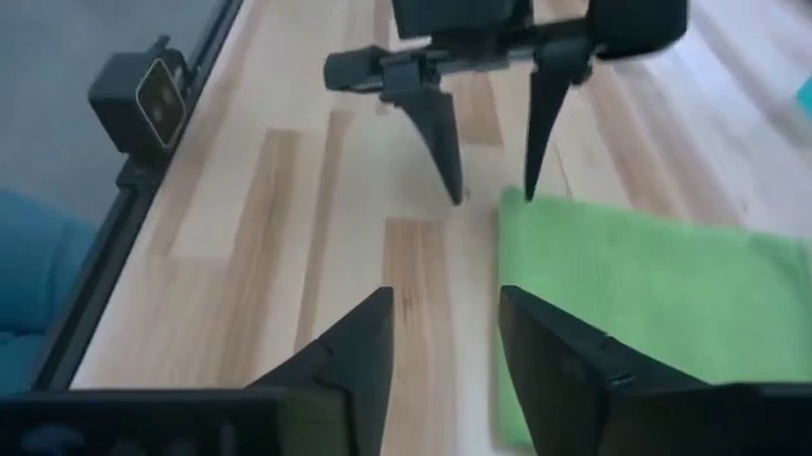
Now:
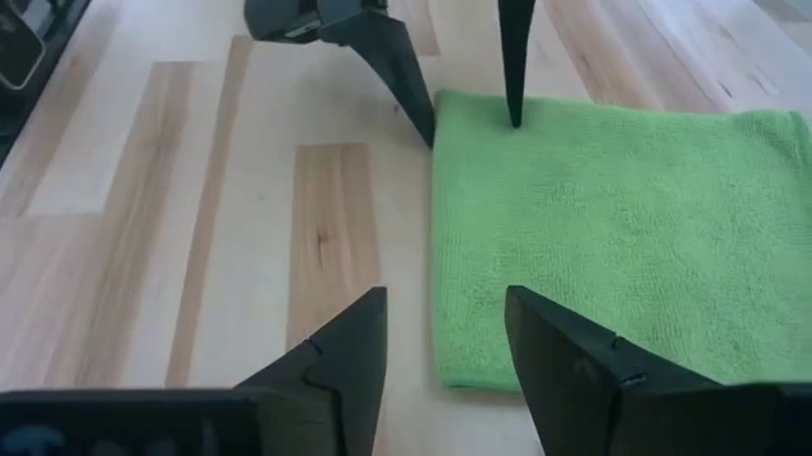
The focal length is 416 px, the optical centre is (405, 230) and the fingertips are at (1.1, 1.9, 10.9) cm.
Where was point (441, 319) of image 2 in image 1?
[505, 382]
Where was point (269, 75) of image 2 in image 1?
[361, 152]
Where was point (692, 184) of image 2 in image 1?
[711, 290]
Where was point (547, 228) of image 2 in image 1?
[595, 312]
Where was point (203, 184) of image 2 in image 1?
[309, 245]
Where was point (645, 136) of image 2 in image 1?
[670, 242]
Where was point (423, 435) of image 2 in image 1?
out of view
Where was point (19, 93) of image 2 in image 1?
[166, 151]
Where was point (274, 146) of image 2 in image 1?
[367, 216]
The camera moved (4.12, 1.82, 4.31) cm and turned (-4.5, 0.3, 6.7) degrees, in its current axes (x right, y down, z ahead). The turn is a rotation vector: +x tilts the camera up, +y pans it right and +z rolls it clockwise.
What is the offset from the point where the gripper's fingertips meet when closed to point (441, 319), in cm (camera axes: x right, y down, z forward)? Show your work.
Same point in image 1: (505, 382)
Lens distortion: small
With the camera's turn undone = (505, 382) rotated by (4.5, -0.3, -6.7) degrees = (515, 334)
Shift in x = 515 - 441 = 74 px
Pixels from centre = 515 - 405 = 110 px
Depth = (focal length * move right - pixels from centre * move ahead) / shift = (416 * 4.12 - 110 * 4.31) / 74 = (1713.92 - 474.1) / 74 = 1239.82 / 74 = 16.8 cm
Right of the camera = (x - centre x) * depth / focal length = (441 - 405) * 16.8 / 416 = 1.5 cm
Down from the camera = (y - centre y) * depth / focal length = (319 - 230) * 16.8 / 416 = 3.6 cm
Offset = (right, down, depth) - fingertips = (1.5, 3.6, 16.8) - (1.1, 1.9, 10.9) = (0.4, 1.7, 5.9) cm
Between the fingers? no
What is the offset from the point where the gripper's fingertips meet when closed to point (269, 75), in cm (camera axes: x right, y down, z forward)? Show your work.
Same point in image 1: (361, 152)
Lens distortion: small
With the camera's turn undone = (361, 152) rotated by (4.5, -0.3, -6.7) degrees = (347, 124)
Shift in x = 347 - 269 = 78 px
Pixels from centre = 347 - 405 = -58 px
Depth = (focal length * move right - pixels from centre * move ahead) / shift = (416 * 4.12 - (-58) * 4.31) / 78 = (1713.92 - (-249.98)) / 78 = 1963.9 / 78 = 25.2 cm
Right of the camera = (x - centre x) * depth / focal length = (269 - 405) * 25.2 / 416 = -8.2 cm
Down from the camera = (y - centre y) * depth / focal length = (75 - 230) * 25.2 / 416 = -9.4 cm
Offset = (right, down, depth) - fingertips = (-8.2, -9.4, 25.2) - (1.1, 1.9, 10.9) = (-9.3, -11.3, 14.3) cm
Between the fingers? no
